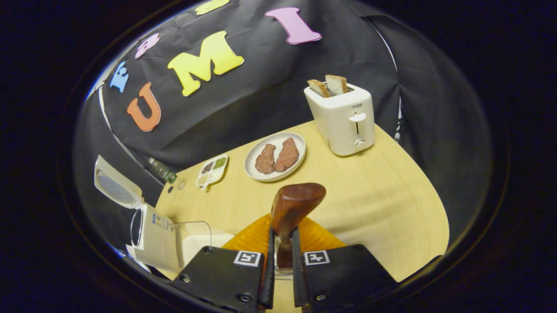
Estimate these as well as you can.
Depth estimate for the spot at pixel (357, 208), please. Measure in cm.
22 cm, roughly.
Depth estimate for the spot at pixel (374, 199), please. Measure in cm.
21 cm, roughly.
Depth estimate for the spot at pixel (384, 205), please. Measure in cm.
19 cm, roughly.
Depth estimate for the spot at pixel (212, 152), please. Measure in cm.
75 cm, roughly.
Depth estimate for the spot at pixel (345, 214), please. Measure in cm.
22 cm, roughly.
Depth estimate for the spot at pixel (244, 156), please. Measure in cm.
53 cm, roughly.
